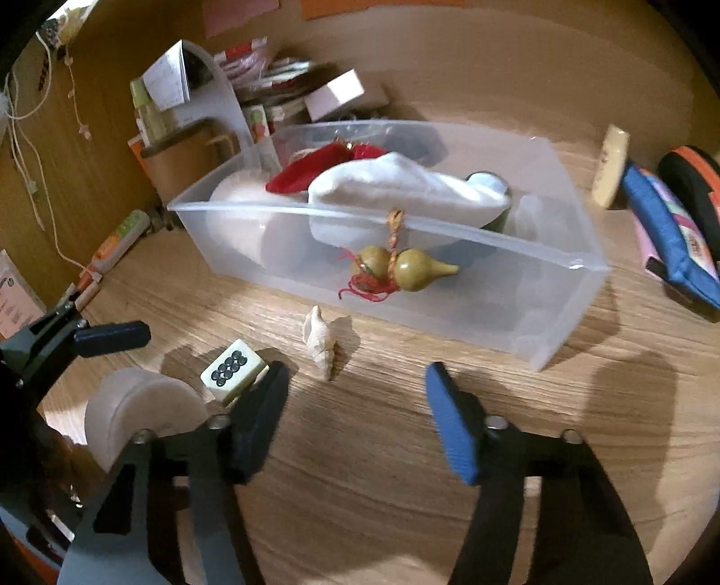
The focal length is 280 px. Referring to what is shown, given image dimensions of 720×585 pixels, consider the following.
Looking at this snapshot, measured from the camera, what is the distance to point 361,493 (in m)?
0.10

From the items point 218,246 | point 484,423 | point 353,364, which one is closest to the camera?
point 484,423

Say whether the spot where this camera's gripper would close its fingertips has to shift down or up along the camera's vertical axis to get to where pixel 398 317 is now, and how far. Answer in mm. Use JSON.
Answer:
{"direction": "up", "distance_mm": 27}

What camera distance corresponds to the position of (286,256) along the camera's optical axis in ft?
0.51

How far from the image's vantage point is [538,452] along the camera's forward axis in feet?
0.20

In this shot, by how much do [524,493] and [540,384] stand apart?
97 millimetres

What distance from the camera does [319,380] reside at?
0.476 feet

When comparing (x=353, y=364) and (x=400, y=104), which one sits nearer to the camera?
(x=353, y=364)

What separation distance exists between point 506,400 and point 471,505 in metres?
0.06

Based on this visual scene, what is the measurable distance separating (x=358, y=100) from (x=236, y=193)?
179 millimetres

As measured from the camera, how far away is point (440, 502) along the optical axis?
0.309 ft

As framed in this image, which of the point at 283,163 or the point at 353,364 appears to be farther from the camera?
the point at 283,163

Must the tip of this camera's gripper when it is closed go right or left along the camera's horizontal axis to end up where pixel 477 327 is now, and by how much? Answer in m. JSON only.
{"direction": "right", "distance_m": 0.061}

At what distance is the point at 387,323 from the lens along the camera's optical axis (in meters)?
0.16

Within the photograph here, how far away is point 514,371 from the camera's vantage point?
0.13 m

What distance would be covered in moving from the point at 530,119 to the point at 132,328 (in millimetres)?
420

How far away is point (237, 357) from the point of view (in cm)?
14.1

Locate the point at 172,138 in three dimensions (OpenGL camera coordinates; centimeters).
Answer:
(-19.3, 16.9, -20.9)

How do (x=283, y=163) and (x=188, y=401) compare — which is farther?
(x=283, y=163)

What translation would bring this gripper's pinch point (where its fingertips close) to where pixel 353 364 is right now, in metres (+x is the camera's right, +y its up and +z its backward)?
(-0.002, 0.002, -0.019)

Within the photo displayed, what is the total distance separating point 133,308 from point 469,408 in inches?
11.29

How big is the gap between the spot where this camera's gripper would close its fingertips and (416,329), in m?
0.05

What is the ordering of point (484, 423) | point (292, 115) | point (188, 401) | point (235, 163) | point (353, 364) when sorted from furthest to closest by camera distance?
point (292, 115) > point (235, 163) > point (353, 364) > point (188, 401) > point (484, 423)

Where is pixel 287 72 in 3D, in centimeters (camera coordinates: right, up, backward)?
(-7.5, 24.8, -22.2)

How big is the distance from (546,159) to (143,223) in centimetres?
46.9

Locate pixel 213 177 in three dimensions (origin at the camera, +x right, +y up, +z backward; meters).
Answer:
(-0.117, 0.101, -0.192)

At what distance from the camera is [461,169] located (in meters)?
0.22
